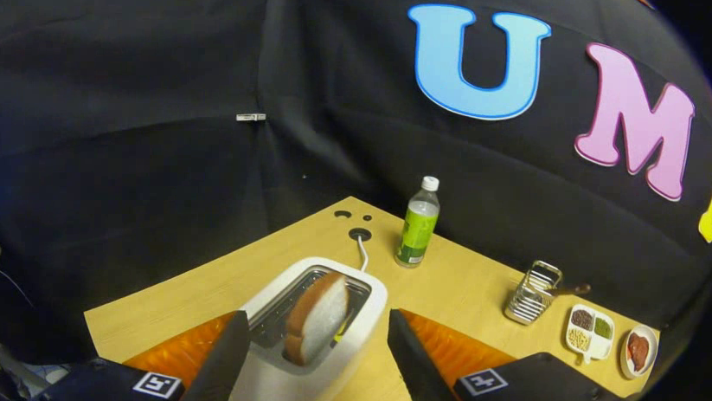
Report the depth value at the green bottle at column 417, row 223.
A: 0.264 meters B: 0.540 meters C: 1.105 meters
B
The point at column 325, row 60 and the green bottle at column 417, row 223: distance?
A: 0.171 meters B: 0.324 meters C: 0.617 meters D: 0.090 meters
C
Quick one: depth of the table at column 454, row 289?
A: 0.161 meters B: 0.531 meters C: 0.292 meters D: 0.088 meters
B
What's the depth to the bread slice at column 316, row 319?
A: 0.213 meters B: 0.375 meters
A
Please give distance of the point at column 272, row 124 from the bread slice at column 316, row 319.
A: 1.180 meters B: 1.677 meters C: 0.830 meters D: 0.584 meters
C
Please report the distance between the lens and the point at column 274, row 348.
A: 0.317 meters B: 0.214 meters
B
